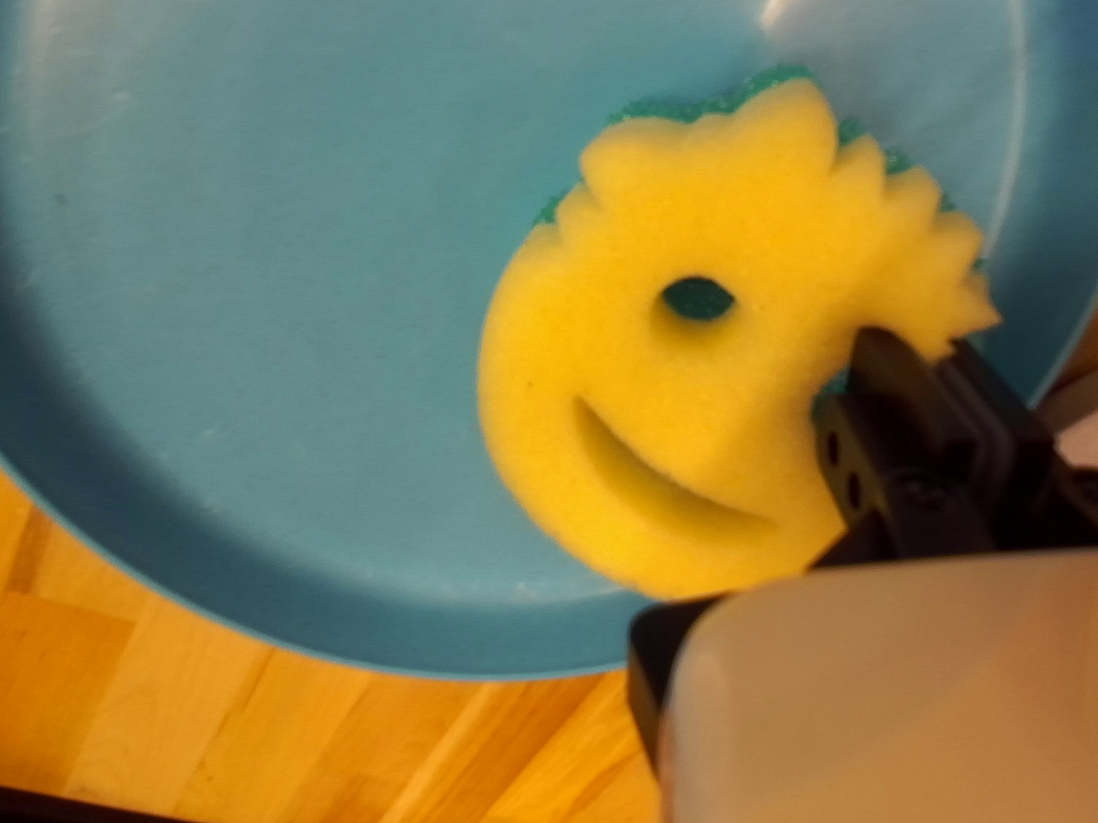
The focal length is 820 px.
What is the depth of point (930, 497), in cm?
11.0
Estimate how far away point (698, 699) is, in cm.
7.1
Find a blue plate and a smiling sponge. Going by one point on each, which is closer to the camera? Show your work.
Blue plate: at (204, 187), depth ≈ 17.1 cm
Smiling sponge: at (739, 243), depth ≈ 14.0 cm
Compare the depths: 14.0 < 17.1
Answer: smiling sponge
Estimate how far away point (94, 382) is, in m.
0.191
